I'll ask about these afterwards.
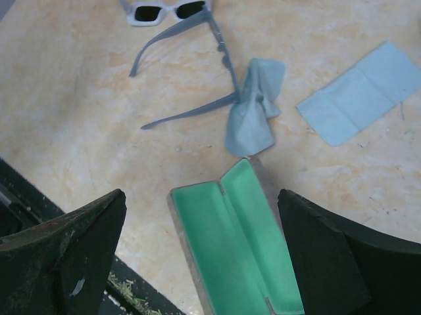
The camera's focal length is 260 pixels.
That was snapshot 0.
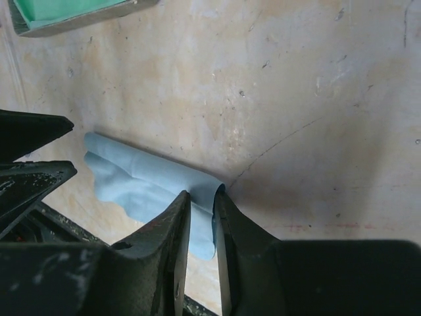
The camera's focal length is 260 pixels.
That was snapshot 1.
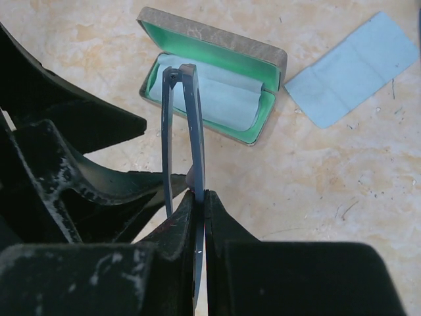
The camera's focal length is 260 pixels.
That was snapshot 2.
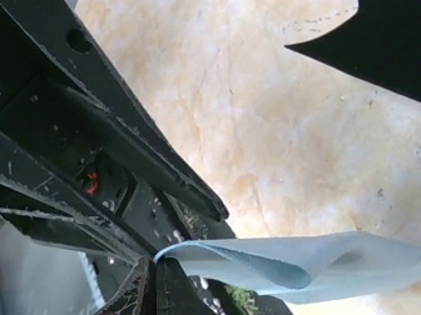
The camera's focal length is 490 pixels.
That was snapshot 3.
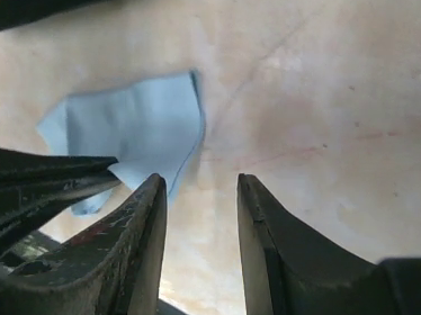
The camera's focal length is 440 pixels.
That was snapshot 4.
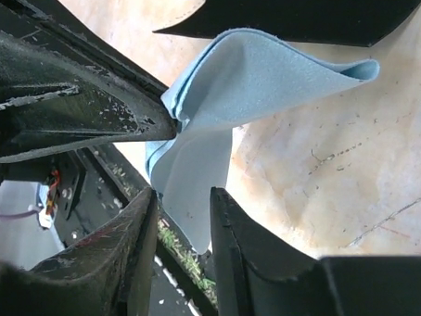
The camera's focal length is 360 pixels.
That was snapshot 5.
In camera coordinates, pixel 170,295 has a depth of 27 centimetres.
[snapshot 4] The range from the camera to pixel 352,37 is 15 centimetres.
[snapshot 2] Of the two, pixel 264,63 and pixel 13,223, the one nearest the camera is pixel 13,223.
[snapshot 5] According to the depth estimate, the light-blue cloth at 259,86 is 11 centimetres from the camera.
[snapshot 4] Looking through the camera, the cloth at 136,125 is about 22 centimetres away.
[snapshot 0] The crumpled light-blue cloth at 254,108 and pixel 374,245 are 25 centimetres apart.
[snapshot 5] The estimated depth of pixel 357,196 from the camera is 17 centimetres.
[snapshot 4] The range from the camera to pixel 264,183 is 18 centimetres.
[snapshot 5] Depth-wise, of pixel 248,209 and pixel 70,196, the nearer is pixel 248,209.
